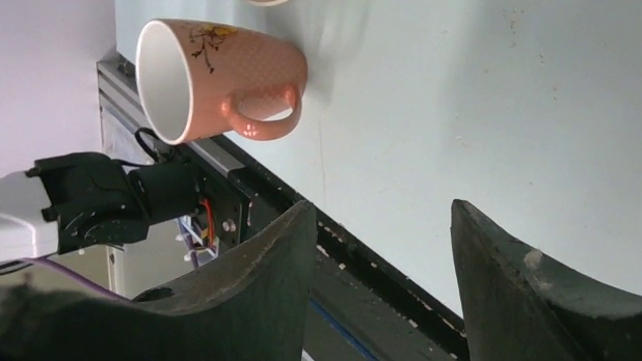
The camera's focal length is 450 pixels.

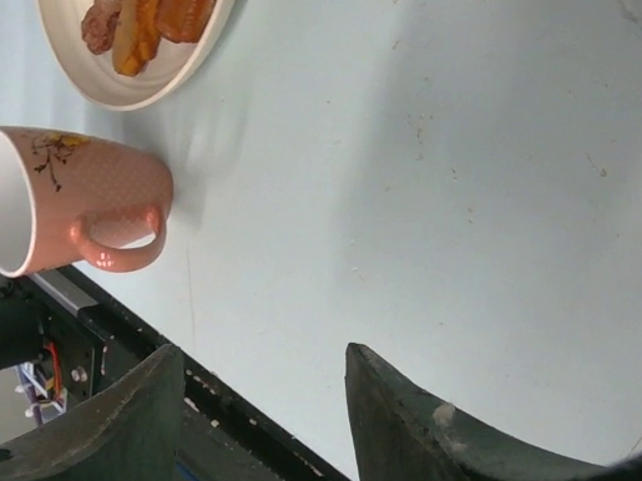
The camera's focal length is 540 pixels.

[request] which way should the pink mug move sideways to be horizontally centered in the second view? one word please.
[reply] right
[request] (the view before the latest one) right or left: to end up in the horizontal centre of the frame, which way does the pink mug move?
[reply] right
